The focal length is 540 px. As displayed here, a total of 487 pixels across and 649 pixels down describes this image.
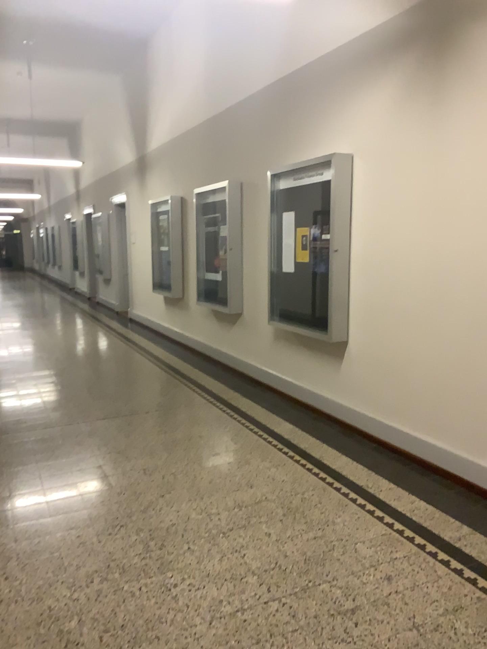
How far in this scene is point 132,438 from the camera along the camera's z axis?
13.9 ft

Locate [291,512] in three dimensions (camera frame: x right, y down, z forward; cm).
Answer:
(28, 110, 306)

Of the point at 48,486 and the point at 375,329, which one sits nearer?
the point at 48,486

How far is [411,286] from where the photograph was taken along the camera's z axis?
12.3 feet

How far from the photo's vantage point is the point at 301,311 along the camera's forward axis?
4875mm

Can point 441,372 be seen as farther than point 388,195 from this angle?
No

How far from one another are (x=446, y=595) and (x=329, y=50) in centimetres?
395

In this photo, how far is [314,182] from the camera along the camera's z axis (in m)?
4.60

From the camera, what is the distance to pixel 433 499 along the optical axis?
10.4 feet

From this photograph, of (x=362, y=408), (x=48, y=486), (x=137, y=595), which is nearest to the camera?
(x=137, y=595)

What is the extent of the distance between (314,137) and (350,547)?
130 inches

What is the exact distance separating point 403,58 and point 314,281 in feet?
6.00

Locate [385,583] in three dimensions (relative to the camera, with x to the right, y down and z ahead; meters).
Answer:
(0.64, 1.19, 2.42)

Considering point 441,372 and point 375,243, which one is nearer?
point 441,372

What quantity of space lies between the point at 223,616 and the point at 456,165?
277 centimetres

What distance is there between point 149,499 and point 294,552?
0.98m

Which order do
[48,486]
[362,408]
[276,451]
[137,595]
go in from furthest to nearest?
[362,408] > [276,451] > [48,486] > [137,595]

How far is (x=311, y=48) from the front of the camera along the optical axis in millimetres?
4512

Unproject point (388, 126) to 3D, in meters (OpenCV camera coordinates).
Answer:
(1.03, -1.35, 3.82)

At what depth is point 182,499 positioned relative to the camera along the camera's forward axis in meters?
3.22

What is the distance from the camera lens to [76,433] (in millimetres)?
4320

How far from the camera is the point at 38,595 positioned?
2.37 meters

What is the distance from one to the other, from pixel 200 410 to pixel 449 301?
97.9 inches
